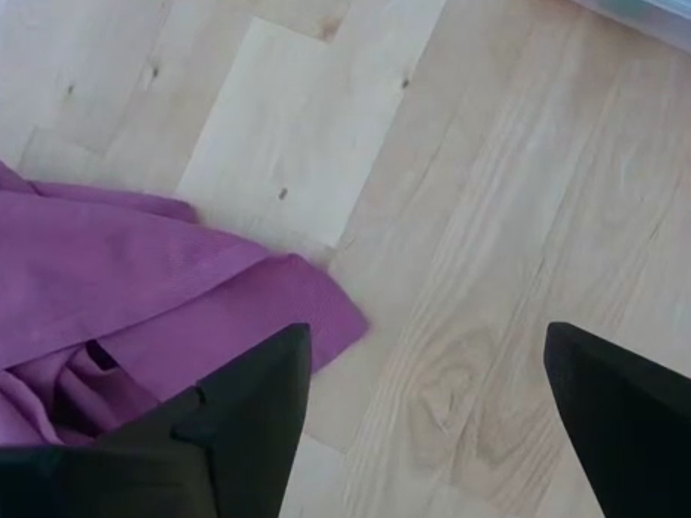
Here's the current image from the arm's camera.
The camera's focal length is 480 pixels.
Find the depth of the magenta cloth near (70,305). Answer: I'd say 0.242 m.
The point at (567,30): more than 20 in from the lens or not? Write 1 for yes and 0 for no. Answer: 0
